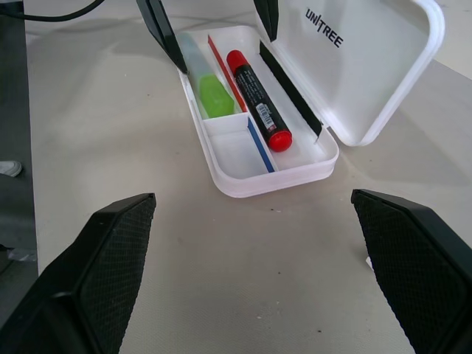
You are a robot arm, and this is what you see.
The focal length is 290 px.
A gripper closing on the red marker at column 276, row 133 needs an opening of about 0.7 inches.
